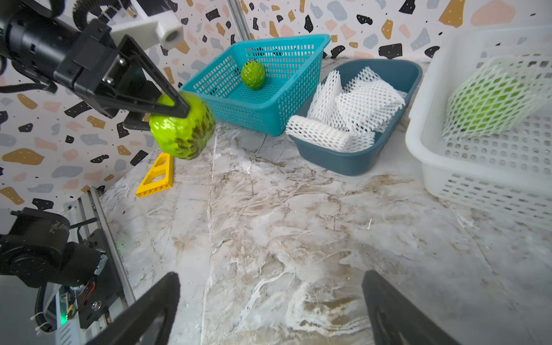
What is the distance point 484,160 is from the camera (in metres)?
0.269

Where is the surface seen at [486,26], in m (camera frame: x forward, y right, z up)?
(0.279, 0.310, 0.194)

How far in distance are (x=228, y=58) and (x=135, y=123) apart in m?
0.451

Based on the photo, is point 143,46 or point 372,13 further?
point 372,13

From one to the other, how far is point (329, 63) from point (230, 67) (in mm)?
307

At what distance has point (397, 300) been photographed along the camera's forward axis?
0.073 metres

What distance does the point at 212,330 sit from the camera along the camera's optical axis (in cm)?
25.8

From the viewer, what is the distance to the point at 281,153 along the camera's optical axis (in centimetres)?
41.1

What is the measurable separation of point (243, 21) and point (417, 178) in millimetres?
770

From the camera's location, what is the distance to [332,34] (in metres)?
0.568

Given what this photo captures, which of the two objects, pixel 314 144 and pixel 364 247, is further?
pixel 314 144

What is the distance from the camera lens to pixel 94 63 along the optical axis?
0.554ft

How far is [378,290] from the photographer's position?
83 millimetres

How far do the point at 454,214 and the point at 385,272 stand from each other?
0.378 ft

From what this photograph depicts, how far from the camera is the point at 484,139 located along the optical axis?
0.284m

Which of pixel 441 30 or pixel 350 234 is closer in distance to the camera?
pixel 350 234

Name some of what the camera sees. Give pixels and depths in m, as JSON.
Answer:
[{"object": "bare green custard apple", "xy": [182, 131], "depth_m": 0.212}]

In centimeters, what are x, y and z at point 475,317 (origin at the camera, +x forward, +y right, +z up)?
(19.0, 20.1, -13.4)
